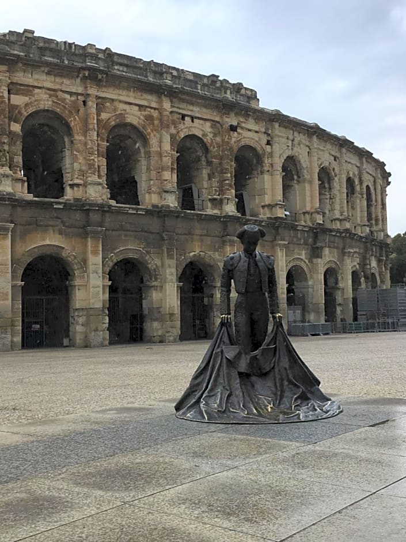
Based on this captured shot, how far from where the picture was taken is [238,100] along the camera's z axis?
93.6 ft

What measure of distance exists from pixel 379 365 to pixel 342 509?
9879 mm

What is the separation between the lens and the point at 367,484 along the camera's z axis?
4.25 metres

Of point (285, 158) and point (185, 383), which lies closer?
point (185, 383)

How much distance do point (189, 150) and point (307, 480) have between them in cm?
2389

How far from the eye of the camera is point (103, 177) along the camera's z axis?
23.8 meters

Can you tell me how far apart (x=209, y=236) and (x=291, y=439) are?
20.9 m

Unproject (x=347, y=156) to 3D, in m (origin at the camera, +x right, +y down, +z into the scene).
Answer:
(7.88, -6.24, 35.47)

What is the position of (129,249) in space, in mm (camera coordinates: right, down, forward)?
(-2715, -780, 24141)

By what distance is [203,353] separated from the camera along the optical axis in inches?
741

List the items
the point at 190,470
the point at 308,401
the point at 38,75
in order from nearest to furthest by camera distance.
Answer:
the point at 190,470
the point at 308,401
the point at 38,75

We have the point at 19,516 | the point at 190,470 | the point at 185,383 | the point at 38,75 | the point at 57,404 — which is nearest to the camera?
the point at 19,516

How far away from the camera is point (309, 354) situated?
16922mm

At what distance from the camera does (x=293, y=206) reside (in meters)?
31.6

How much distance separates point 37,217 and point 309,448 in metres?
18.3

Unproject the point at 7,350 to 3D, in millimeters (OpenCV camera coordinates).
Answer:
(-6352, 2569, 21094)

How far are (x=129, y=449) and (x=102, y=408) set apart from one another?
2707 millimetres

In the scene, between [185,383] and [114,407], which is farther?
[185,383]

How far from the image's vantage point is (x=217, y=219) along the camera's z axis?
2661 cm

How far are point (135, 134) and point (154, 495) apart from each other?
22.3 meters

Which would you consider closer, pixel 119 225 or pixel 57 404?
pixel 57 404

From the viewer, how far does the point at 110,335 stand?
27.2m

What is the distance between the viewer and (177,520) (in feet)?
11.9
